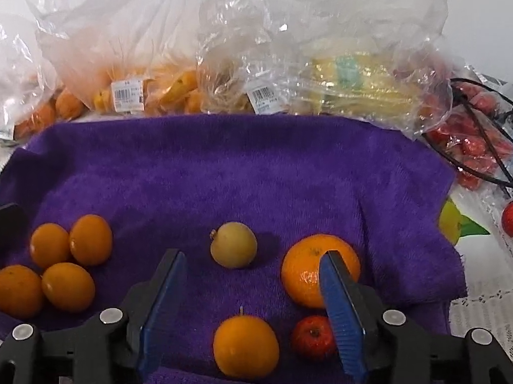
1. With image rows numbered from the top starting at zero, is the row number of the pale yellow fruit at <233, 245> smaller than that of the little red fruit at <314, 335>?
Yes.
2. When handing tools across in bottom-to-top image order, which of the small orange fruit at <245, 347> or the pale yellow fruit at <233, 245> passes over last?
The pale yellow fruit.
3. If someone pokes the right side of the pale yellow fruit at <233, 245> from the camera's perspective, does it slide farther or closer with respect to the little red fruit at <314, 335>?
Farther.
4. If this photo were rotated 90 degrees counterclockwise, would the little red fruit at <314, 335> be above or below the pale yellow fruit at <233, 245>?
Above.
